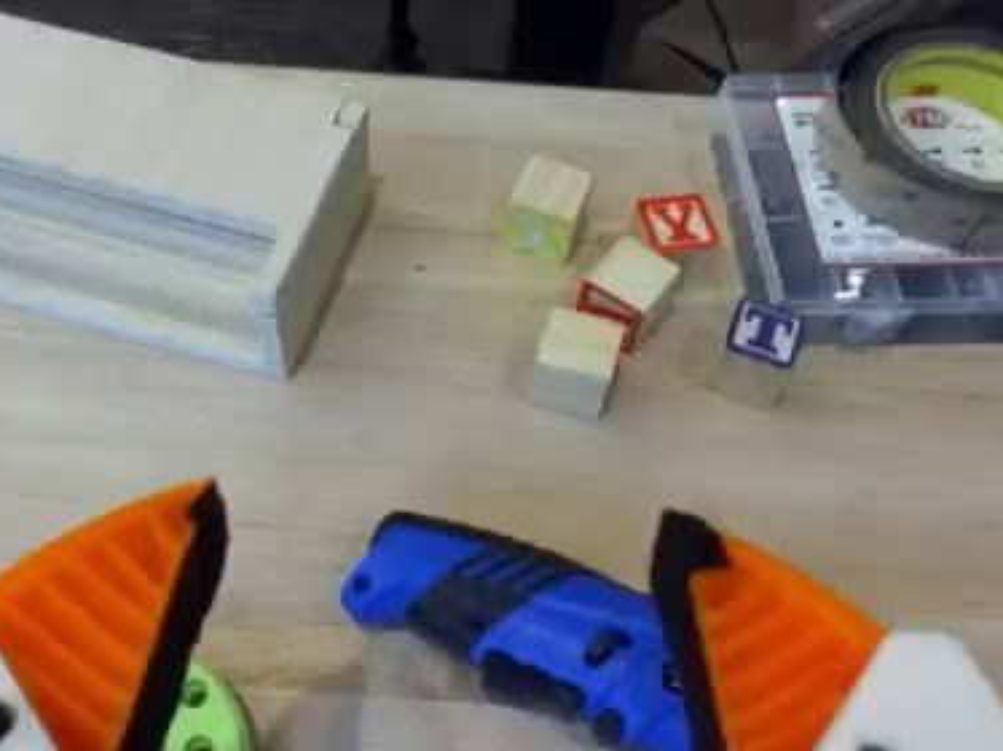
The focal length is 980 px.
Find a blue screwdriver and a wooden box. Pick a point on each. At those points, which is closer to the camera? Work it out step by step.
Blue screwdriver: pixel (526, 623), depth ~ 32.1 cm
Wooden box: pixel (124, 194), depth ~ 38.5 cm
Depths: 32.1 < 38.5
Answer: blue screwdriver
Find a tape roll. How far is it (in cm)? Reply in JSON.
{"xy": [956, 162], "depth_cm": 42.6}
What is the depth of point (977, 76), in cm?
42.8
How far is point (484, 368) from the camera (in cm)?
41.2
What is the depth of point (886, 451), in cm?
39.9
